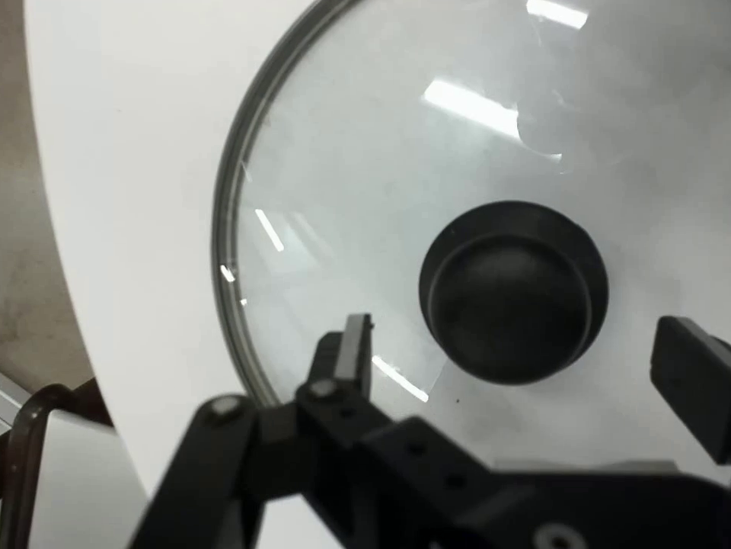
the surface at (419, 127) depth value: 21.3 centimeters.
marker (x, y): Not in view.
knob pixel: (508, 296)
